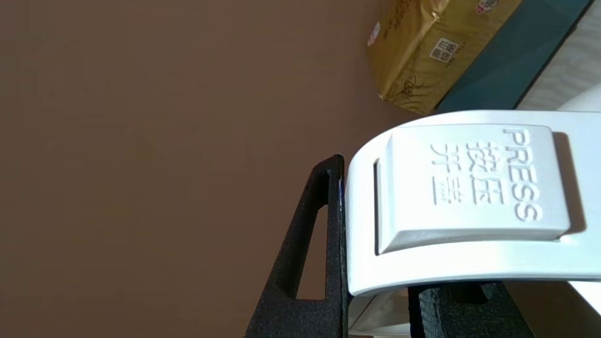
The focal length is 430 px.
The gold tissue box at (433, 35) appears at a camera distance of 36.8 centimetres.
Pixel (117, 253) appears at a camera distance of 48.9 centimetres.
The teal box at (518, 50) appears at a camera distance of 41.0 centimetres.
From the viewpoint of this photo, pixel (100, 236) is 47.8 centimetres away.
The distance between the lens and pixel (511, 59) is 41.6 centimetres.
Of pixel (483, 76) and pixel (185, 336), the one with the larger depth is pixel (185, 336).
Relative to the camera, pixel (152, 16) sits at a depth of 42.6 centimetres.
Seen from the camera, pixel (222, 216) lies at a depth of 51.6 centimetres.
